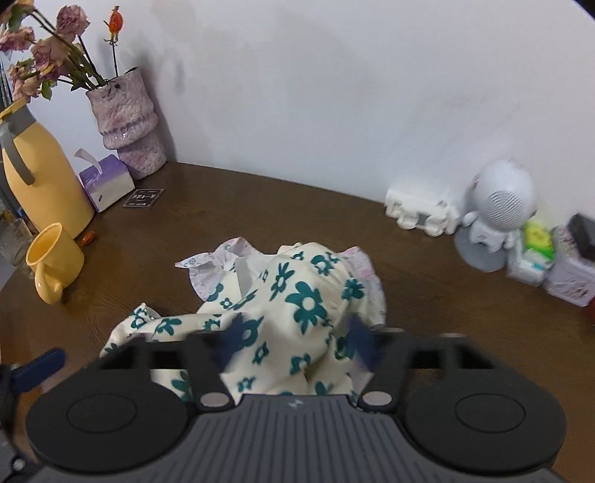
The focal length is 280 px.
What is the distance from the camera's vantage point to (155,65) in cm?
43.6

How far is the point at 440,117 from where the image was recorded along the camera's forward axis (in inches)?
11.50

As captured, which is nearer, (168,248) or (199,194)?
(168,248)

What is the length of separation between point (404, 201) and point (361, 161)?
91 millimetres

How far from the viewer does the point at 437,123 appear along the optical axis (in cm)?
30.0

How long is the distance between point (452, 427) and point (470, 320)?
10.99 inches

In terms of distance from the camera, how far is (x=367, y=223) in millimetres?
384

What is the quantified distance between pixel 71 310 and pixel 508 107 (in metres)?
0.677

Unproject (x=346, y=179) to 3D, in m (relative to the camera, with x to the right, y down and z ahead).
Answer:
(0.076, -0.120, 0.443)

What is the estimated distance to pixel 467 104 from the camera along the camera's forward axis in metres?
0.259

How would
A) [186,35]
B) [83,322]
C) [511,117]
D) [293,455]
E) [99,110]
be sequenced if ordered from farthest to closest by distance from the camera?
[99,110] → [186,35] → [83,322] → [511,117] → [293,455]

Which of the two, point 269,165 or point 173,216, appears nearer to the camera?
point 173,216

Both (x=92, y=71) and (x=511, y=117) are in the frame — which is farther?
(x=92, y=71)

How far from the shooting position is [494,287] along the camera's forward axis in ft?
0.943

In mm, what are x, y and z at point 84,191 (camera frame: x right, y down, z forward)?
(-427, -122, 424)

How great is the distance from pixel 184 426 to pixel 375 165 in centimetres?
41.4

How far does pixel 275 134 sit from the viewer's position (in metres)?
0.449

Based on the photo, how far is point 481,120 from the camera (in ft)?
0.861

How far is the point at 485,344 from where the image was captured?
9.63 inches

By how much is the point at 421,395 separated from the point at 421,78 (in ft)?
1.139

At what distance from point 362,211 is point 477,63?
0.268 meters

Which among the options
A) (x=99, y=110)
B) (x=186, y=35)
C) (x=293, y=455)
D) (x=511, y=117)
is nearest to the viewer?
(x=293, y=455)

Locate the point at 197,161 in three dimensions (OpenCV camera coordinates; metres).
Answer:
(-0.240, -0.214, 0.604)
